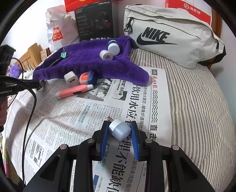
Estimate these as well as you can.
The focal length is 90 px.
**Question:** Camera-to-small white USB light at (119, 130) range?
A. 10.1 cm
B. 6.0 cm
C. 17.0 cm
D. 3.5 cm
**Answer:** A.

**Question:** Can you tell how far point (44, 70) is from the camera?
A. 10.3 cm
B. 74.6 cm
C. 20.0 cm
D. 38.6 cm
**Answer:** C.

**Question:** please estimate depth for point (124, 114)
A. 24.8 cm
B. 7.7 cm
C. 13.8 cm
**Answer:** C.

**Question:** Compared to point (124, 123), how much farther from the lens is point (155, 38)?
A. 11.6 cm
B. 7.7 cm
**Answer:** A.

**Question:** What distance is there between point (114, 88) and the small white USB light at (119, 130)?
A. 4.6 cm
B. 9.3 cm
**Answer:** B.

**Question:** How far is it from point (44, 70) over to point (124, 123)?
A. 28.6 cm
B. 13.6 cm
**Answer:** A.

**Question:** How far back from the lens is point (109, 116)?
A. 13.3 cm
B. 6.3 cm
**Answer:** A.

**Question:** Need depth of point (114, 88) from the camera.
A. 9.8 cm
B. 17.4 cm
C. 5.5 cm
**Answer:** B.

